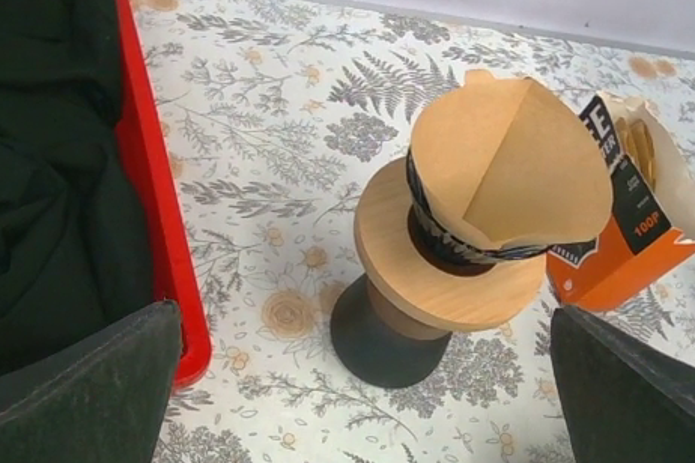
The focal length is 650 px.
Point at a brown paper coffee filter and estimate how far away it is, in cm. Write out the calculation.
Location: (507, 158)
Endpoints: (415, 165), (598, 150)
Size in the image = sqrt((598 - 415)^2 + (165 - 150)^2) = 184 px
Real size ≈ 9.7 cm
Depth = focal length * real size / size in the image = 650 * 9.7 / 184 = 34.3 cm
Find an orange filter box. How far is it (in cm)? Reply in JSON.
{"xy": [662, 226], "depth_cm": 46.5}
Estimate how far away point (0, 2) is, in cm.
47.6
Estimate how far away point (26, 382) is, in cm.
9.6
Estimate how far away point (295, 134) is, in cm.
58.2
